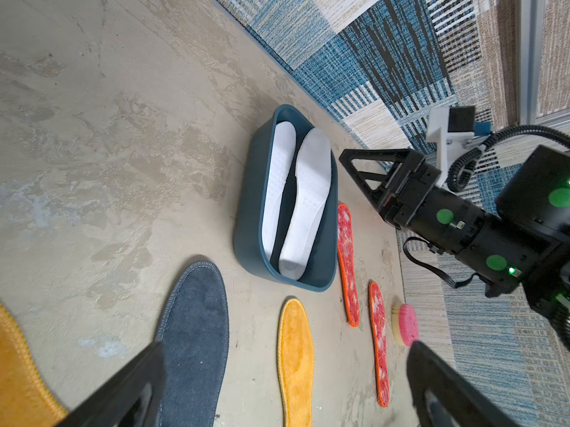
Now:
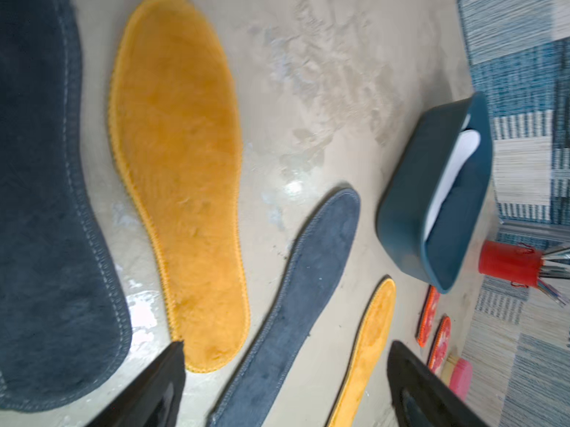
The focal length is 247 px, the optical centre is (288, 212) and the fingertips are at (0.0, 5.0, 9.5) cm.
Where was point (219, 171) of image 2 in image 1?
out of view
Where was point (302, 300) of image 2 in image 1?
[188, 397]
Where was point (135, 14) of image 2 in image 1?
out of view
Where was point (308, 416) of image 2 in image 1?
out of view
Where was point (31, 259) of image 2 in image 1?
out of view
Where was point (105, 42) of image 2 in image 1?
out of view
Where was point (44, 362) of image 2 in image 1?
out of view
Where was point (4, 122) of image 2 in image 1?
out of view
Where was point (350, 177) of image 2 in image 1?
[195, 248]
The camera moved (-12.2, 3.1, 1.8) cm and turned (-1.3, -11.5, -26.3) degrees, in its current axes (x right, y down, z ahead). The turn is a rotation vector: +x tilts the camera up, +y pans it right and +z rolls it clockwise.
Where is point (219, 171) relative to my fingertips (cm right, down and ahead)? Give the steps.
Same point in image 1: out of view, so can't triangulate
Depth ≈ 17.2 cm
Right of the camera ≈ -4.8 cm
Down from the camera ≈ -2.7 cm
Offset = (right, down, depth) − fingertips = (-4.8, -2.7, 17.2) − (0.0, 5.0, 9.5) = (-4.8, -7.7, 7.7) cm
Between the fingers? no
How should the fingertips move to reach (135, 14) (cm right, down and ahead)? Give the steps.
Same point in image 1: out of view, so can't triangulate
Depth ≈ 13.4 cm
Right of the camera ≈ -8.3 cm
Down from the camera ≈ -10.1 cm
Offset = (right, down, depth) − fingertips = (-8.3, -10.1, 13.4) − (0.0, 5.0, 9.5) = (-8.3, -15.1, 3.9) cm
Between the fingers? no
